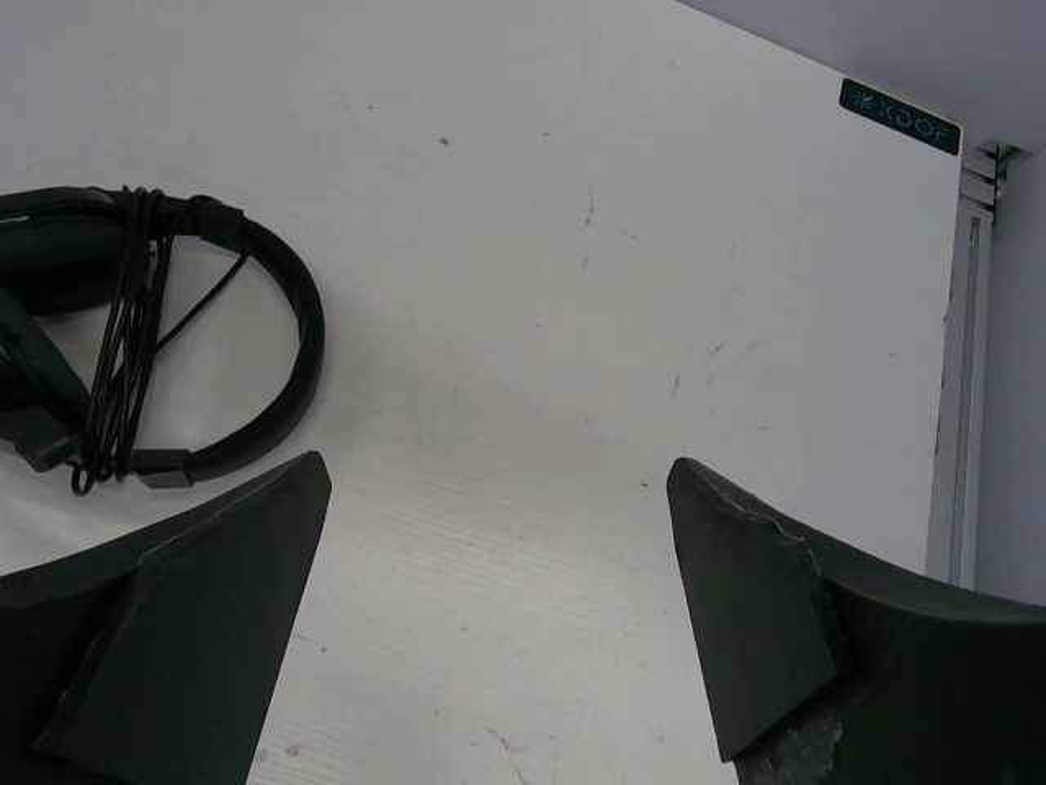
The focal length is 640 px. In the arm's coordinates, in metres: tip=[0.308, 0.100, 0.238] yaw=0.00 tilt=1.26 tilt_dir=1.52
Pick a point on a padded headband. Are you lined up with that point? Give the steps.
Padded headband: pixel (213, 221)
Where the gripper would land if it went straight down: (447, 573)
Error right in the image ≈ -0.144 m
Error up in the image ≈ 0.184 m
Image right, in the arm's axes = (cos(yaw), sin(yaw)) = (cos(0.00), sin(0.00)) = (1.000, 0.000)
Image up, in the arm's axes = (-sin(yaw), cos(yaw)) = (0.000, 1.000)
Move = error right × image right + error up × image up = -0.144 × (1.000, 0.000) + 0.184 × (0.000, 1.000) = (-0.144, 0.184) m
Goal = tip + move = (0.308, 0.100) + (-0.144, 0.184) = (0.164, 0.284) m
Distance to move = √((-0.144)² + 0.184²) = 0.234 m
Lined up (within 0.02 m)? 0.234 ≥ 0.02, so no
